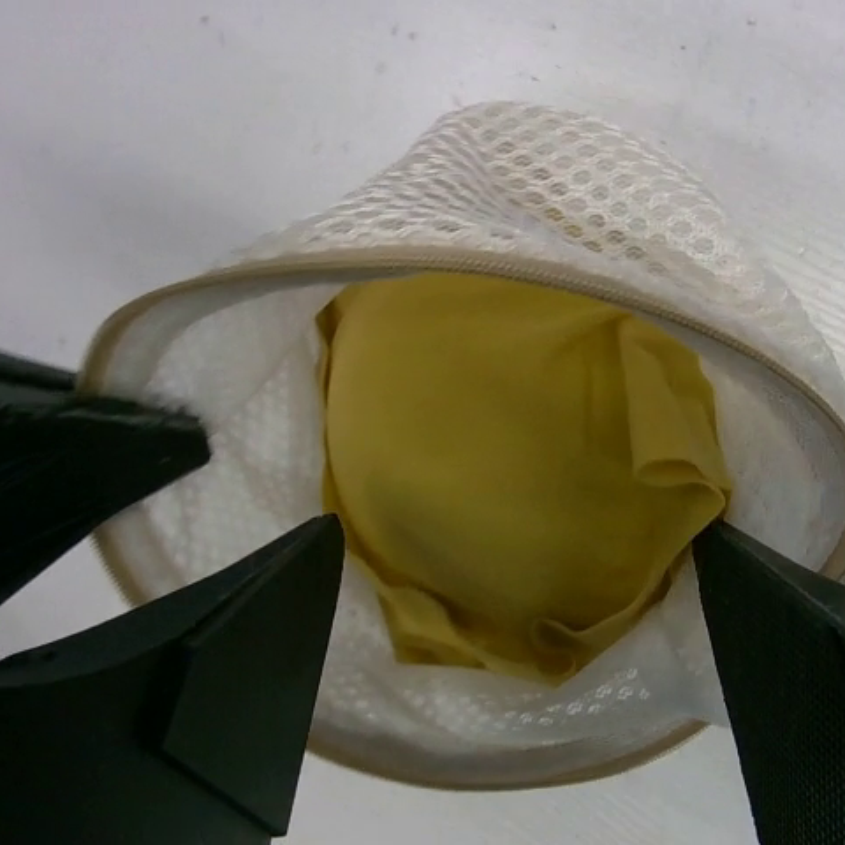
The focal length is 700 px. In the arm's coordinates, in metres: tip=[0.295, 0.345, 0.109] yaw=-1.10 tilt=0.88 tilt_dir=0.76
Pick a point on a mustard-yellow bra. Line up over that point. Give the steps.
Mustard-yellow bra: pixel (506, 440)
Where the gripper would land: (522, 512)
Offset right in the picture ~ -0.003 m
Offset up in the picture ~ 0.015 m
Picture right, in the arm's axes = (cos(yaw), sin(yaw)) = (cos(-1.10), sin(-1.10)) = (0.454, -0.891)
Picture up, in the arm's axes = (-sin(yaw), cos(yaw)) = (0.891, 0.454)
Move = offset right * picture right + offset up * picture up = -0.003 * (0.454, -0.891) + 0.015 * (0.891, 0.454) = (0.012, 0.009) m
New position = tip + move = (0.295, 0.345) + (0.012, 0.009) = (0.307, 0.354) m
Distance to move = sqrt(0.012**2 + 0.009**2) = 0.015 m
Lined up to begin with (within 0.02 m)? 0.015 < 0.02, so yes
